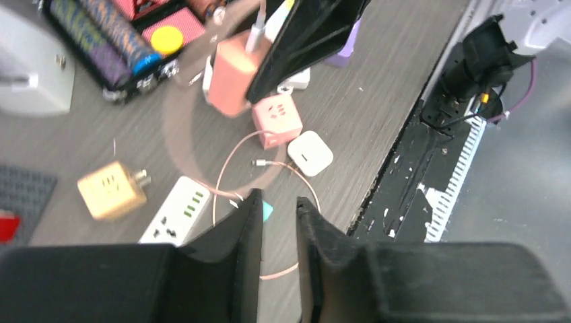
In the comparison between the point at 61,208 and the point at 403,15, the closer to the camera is the point at 61,208.
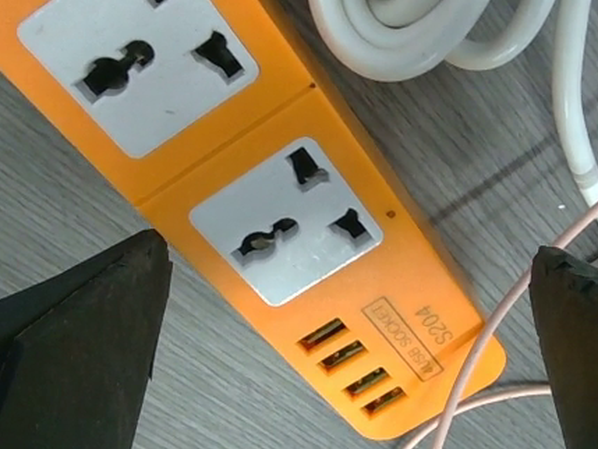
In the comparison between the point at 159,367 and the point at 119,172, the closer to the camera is the point at 119,172.
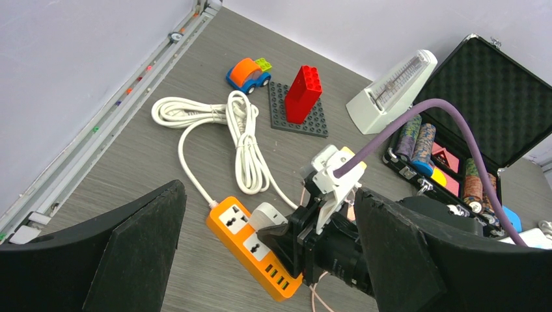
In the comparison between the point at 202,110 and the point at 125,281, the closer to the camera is the point at 125,281.
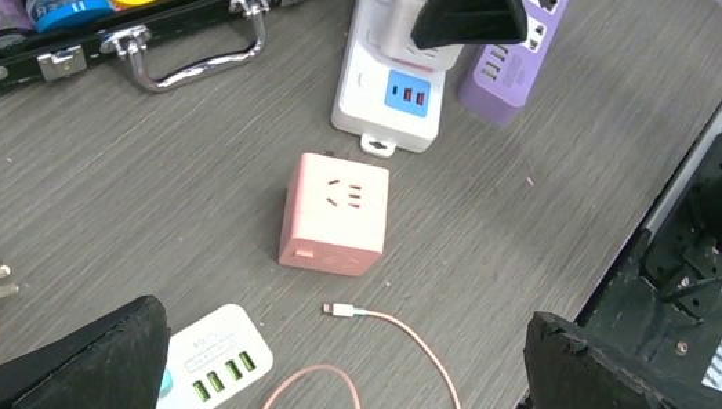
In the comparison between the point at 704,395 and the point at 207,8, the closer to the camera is the point at 704,395.
